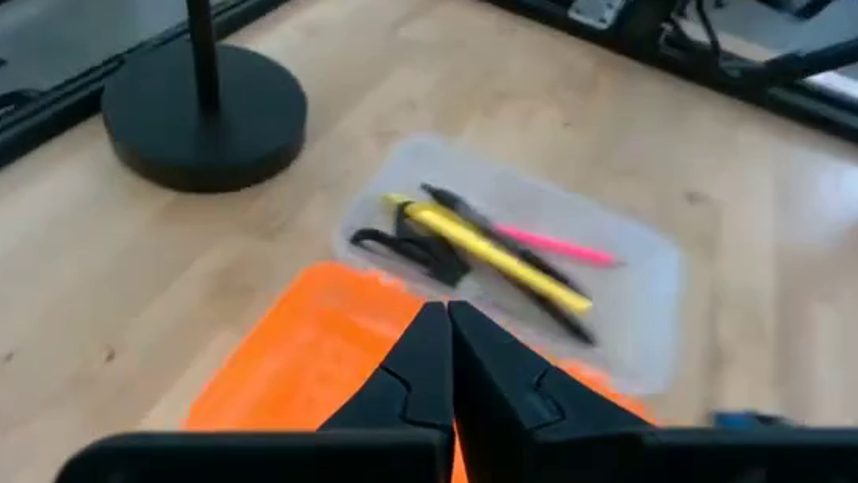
viewer distance to the pink pen located at <557, 243>:
37.8 cm
the yellow pen located at <494, 249> lateral position vs fingertips:
5.7 cm right
L/R offset from the jaws to the pink pen located at <557, 243>:
10.9 cm right
forward distance from fingertips along the tool axis to the yellow pen located at <494, 249>:
22.7 cm
